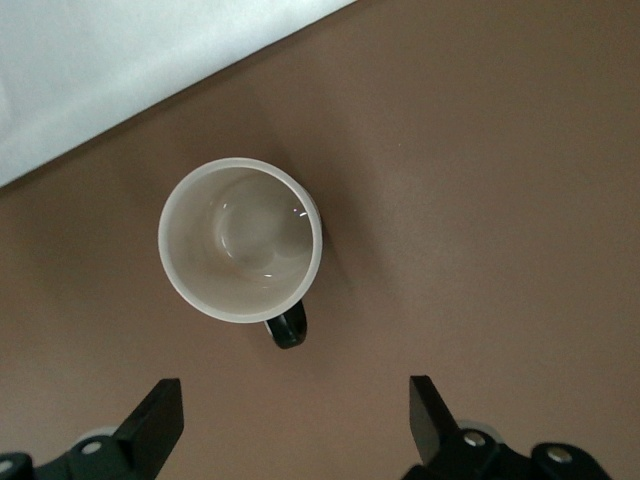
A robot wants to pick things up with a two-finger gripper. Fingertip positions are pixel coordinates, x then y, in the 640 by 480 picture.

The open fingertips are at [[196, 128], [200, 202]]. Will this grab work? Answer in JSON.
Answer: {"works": false, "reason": "finger_hits_object"}

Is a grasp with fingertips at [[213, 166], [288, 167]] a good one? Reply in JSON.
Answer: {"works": false, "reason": "too_narrow"}

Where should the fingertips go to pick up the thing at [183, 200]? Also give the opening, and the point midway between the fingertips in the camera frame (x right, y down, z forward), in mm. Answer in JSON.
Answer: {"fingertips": [[244, 263], [255, 341]], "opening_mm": 53, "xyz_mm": [-47, 40, 254]}

